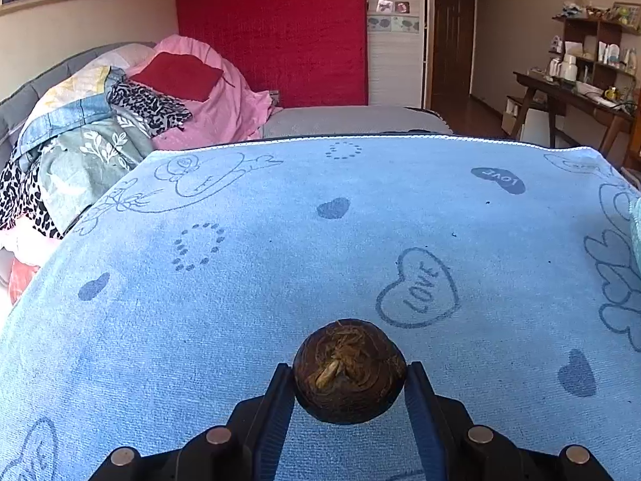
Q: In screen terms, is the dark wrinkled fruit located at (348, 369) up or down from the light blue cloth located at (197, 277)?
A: Down.
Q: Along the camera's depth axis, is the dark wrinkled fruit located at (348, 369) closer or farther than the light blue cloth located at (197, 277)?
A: Closer.
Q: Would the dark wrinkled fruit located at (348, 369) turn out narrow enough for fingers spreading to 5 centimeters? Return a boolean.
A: True
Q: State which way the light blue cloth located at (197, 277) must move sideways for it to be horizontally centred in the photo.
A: Right.
